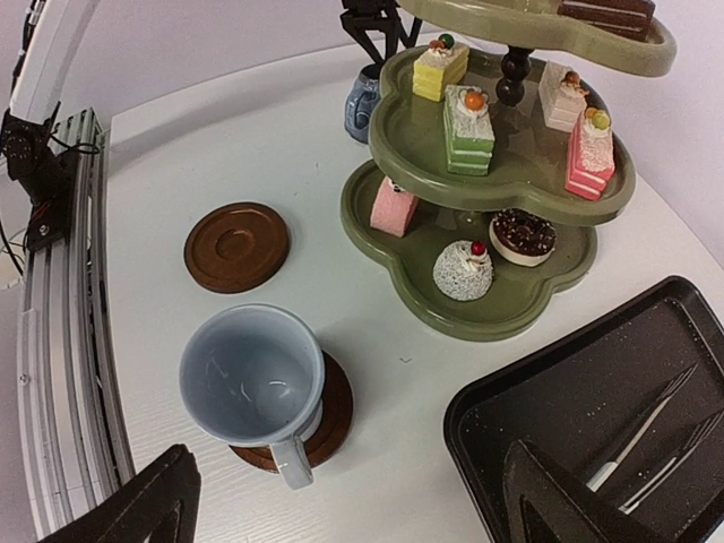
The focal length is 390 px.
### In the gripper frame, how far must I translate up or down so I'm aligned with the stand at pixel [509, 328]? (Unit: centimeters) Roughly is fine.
10 cm down

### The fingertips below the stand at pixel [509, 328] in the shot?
yep

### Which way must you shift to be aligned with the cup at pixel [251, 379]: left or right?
left

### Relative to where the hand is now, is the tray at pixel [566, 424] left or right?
right

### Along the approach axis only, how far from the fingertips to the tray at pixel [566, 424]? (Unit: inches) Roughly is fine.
5 in

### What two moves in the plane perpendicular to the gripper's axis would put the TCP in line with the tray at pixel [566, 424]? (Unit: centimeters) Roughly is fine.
18 cm to the right, 15 cm down

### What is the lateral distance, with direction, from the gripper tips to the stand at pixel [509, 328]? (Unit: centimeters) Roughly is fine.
14 cm to the right

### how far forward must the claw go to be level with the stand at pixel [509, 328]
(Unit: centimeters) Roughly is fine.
20 cm

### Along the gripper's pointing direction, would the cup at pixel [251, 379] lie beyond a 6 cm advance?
yep

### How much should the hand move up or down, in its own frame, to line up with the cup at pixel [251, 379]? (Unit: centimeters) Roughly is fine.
9 cm down

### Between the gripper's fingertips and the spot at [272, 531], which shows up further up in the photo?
the gripper's fingertips

